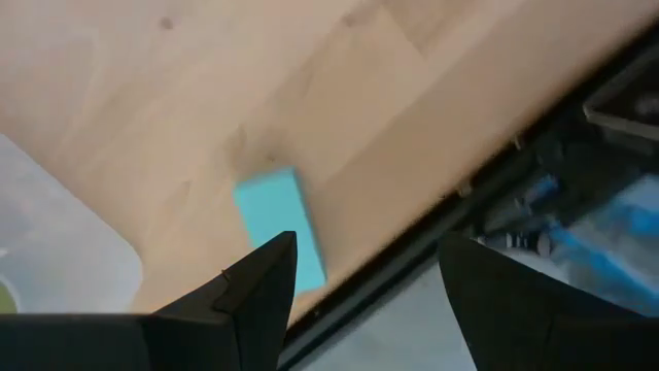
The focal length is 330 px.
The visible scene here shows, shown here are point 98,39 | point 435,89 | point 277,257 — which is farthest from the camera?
point 435,89

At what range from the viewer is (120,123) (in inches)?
6.17

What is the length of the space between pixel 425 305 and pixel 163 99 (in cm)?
19.8

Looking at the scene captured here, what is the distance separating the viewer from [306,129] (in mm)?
170

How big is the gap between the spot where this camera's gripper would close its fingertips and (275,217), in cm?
7.3

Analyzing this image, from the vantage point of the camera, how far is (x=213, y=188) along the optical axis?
17.5cm

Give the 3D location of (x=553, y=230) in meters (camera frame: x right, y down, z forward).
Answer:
(0.125, 0.024, 0.188)

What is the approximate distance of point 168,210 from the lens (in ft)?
0.57

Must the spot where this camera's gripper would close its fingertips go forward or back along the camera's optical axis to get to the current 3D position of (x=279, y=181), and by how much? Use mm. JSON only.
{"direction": "forward", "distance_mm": 56}

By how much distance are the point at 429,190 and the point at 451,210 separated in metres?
0.02

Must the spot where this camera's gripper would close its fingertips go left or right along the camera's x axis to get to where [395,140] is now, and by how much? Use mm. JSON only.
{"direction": "right", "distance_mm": 24}

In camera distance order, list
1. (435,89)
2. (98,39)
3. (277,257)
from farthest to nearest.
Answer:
(435,89) > (98,39) > (277,257)

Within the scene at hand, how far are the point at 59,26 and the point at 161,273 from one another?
12.8cm

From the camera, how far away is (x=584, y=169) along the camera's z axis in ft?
0.58

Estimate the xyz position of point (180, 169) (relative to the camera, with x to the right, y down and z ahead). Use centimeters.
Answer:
(-7.7, -1.0, 16.8)

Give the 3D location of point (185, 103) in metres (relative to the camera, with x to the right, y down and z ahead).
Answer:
(-0.070, -0.040, 0.158)

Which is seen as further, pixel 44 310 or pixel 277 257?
pixel 44 310

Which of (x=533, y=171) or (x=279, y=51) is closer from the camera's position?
(x=279, y=51)

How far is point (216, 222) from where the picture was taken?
181mm

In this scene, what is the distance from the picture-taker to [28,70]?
0.470ft

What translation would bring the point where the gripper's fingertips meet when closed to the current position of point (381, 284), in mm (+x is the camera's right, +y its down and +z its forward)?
(20, 41, 99)

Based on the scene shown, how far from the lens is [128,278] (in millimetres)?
186

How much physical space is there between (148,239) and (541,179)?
0.22m

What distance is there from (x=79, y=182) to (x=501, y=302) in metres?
0.19

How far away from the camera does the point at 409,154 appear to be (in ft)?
0.60

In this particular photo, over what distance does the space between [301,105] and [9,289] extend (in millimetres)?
176
